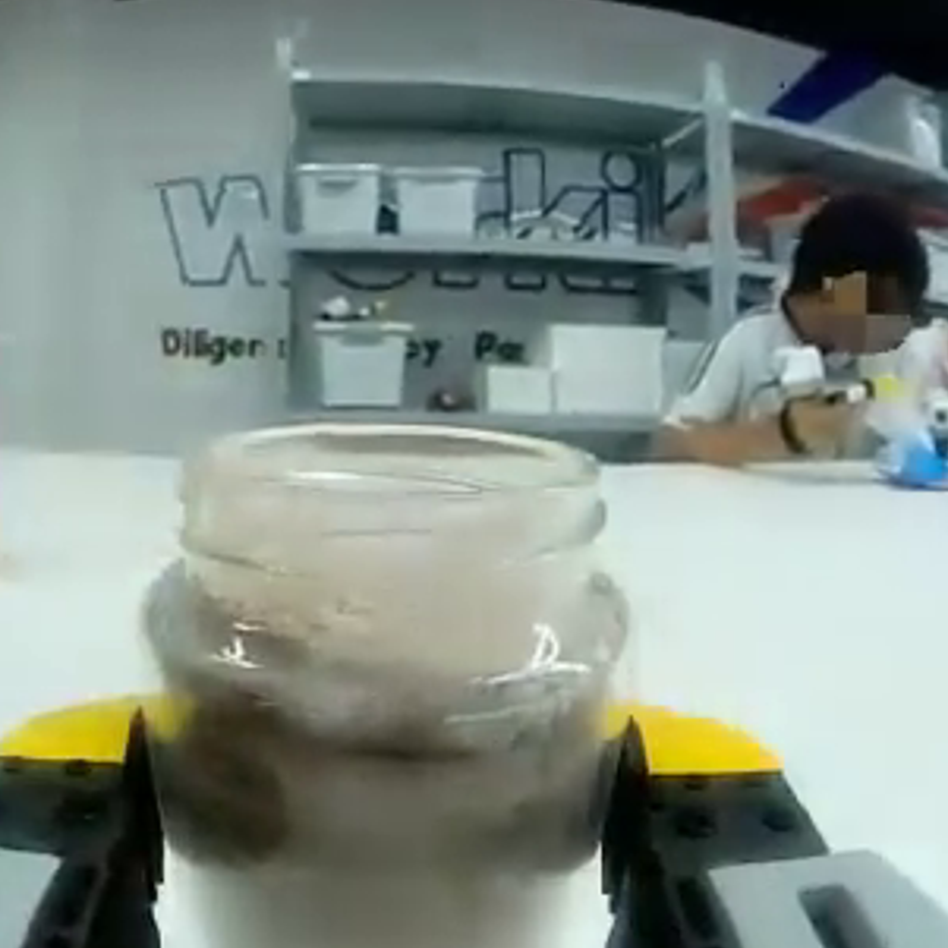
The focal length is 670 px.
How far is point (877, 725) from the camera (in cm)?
24.4
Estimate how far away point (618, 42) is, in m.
2.591
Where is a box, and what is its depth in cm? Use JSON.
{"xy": [335, 190], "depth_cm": 207.9}
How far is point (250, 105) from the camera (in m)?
2.604
